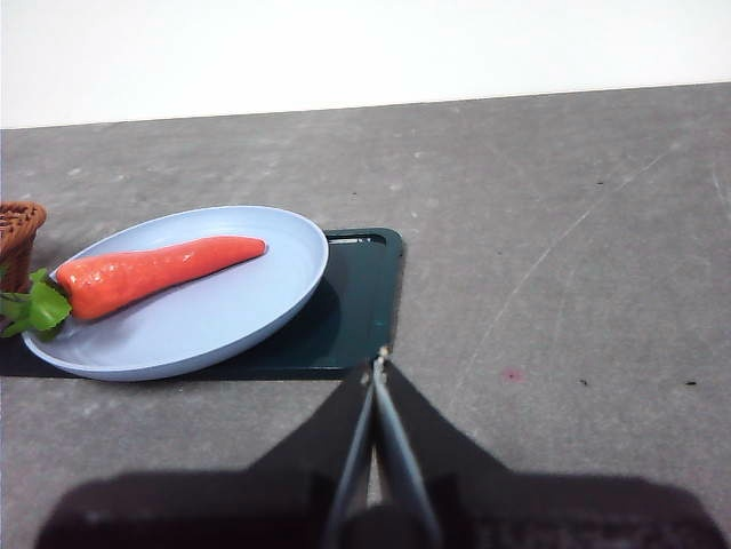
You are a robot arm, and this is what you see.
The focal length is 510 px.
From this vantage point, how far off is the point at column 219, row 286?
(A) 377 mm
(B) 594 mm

(A) 377 mm

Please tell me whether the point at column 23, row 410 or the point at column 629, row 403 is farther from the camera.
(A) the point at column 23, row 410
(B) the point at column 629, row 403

(A) the point at column 23, row 410

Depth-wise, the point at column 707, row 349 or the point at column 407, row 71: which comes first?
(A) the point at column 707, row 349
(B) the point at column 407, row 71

(A) the point at column 707, row 349

